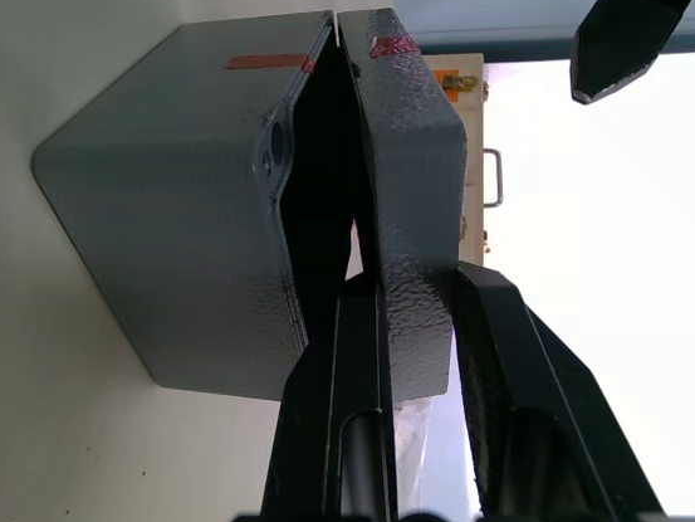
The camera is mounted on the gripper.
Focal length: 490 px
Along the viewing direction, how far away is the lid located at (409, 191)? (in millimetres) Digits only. 83
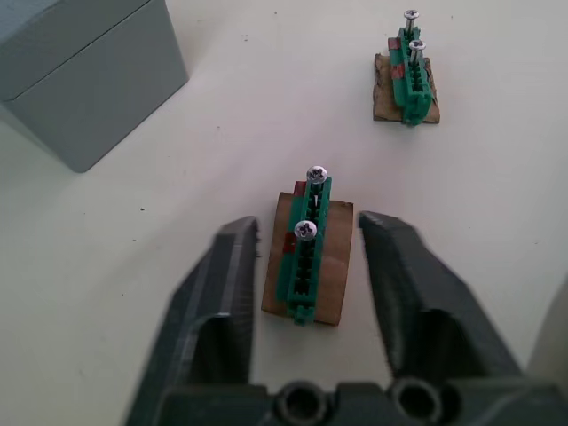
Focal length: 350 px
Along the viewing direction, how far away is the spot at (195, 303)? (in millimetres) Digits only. 67
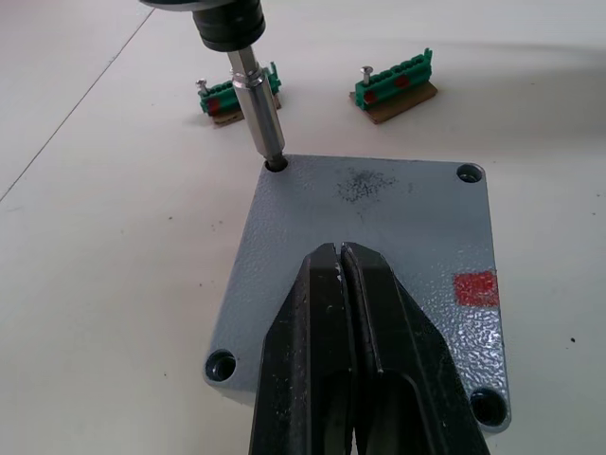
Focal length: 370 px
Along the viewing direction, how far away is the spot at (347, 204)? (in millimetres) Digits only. 114
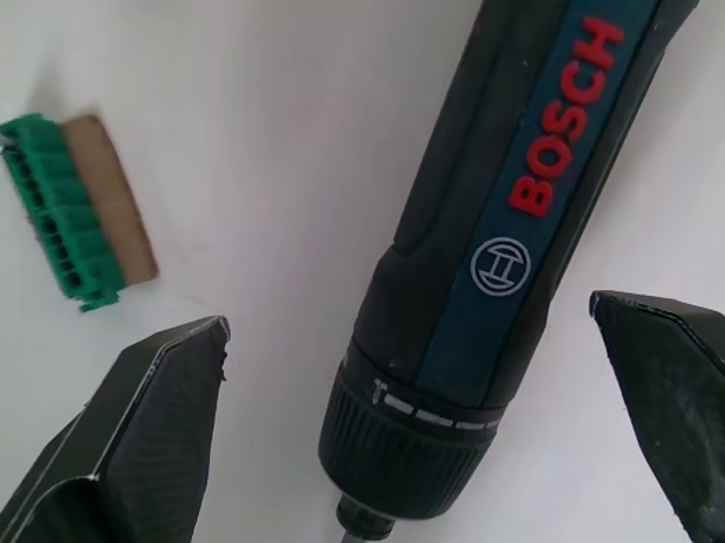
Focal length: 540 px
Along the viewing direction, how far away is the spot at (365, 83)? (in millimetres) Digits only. 123
